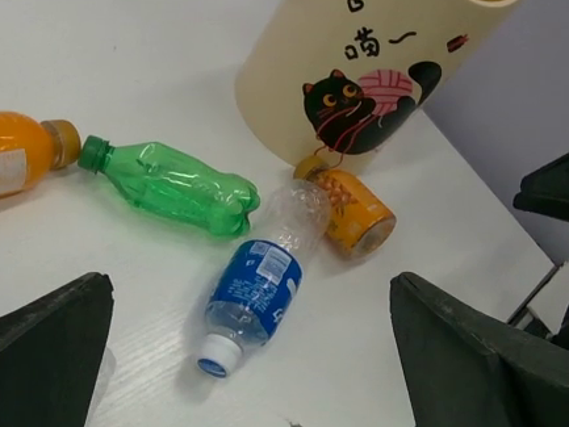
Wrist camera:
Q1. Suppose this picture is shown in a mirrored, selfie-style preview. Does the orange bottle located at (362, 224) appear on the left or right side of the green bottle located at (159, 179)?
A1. Left

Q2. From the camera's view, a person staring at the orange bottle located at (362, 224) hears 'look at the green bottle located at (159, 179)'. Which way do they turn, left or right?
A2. Left

